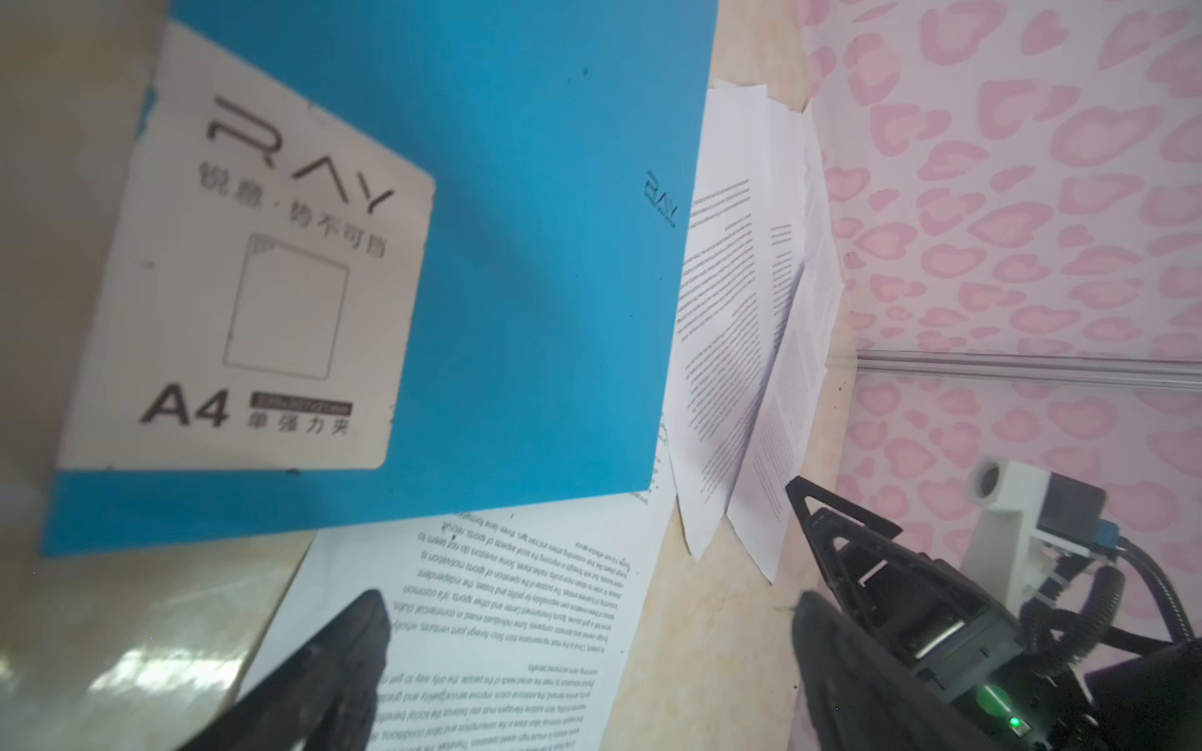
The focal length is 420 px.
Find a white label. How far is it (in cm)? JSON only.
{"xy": [260, 260], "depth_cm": 9.4}
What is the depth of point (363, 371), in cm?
11.3
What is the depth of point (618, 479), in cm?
22.2
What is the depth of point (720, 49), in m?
0.292
